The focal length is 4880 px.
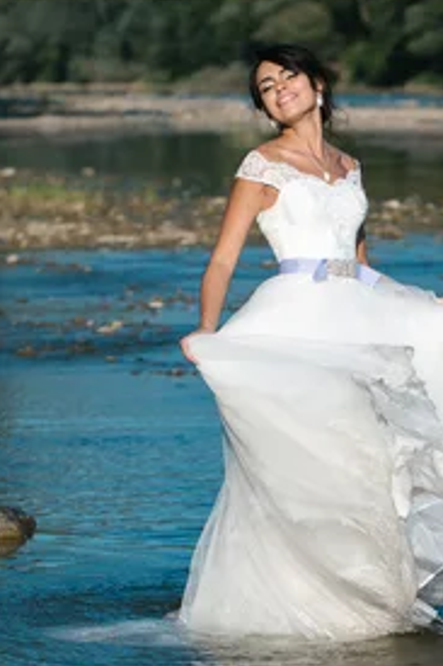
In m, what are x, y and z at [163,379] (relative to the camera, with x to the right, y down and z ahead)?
(-0.36, 0.29, 30.61)

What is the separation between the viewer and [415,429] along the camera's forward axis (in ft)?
53.2

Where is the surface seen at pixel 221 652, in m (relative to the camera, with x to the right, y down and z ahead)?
(0.00, 1.04, 15.87)

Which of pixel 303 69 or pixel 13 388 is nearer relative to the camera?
pixel 303 69

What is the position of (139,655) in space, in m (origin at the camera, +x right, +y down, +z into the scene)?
(-0.27, 1.05, 15.90)

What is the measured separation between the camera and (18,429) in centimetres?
2668

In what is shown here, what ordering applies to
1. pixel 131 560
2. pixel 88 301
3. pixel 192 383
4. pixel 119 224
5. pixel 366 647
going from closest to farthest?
pixel 366 647, pixel 131 560, pixel 192 383, pixel 88 301, pixel 119 224

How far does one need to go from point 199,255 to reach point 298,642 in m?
33.0

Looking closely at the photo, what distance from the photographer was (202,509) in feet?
69.5

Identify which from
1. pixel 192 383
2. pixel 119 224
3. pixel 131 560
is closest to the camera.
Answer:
pixel 131 560

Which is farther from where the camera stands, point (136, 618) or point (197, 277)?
point (197, 277)

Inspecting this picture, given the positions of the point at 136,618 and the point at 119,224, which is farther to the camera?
the point at 119,224

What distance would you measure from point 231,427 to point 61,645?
92cm

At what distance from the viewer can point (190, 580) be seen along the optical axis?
16.7 m

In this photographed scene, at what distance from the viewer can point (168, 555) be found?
19.2 meters

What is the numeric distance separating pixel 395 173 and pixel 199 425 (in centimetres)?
5041

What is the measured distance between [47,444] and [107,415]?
1989 millimetres

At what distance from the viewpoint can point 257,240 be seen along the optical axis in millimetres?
52967

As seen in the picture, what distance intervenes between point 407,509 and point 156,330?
2013 centimetres

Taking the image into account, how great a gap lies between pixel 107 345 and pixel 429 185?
35.3 metres

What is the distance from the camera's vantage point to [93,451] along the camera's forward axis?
81.4ft

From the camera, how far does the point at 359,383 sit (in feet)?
52.7

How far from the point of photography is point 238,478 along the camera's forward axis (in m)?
16.5
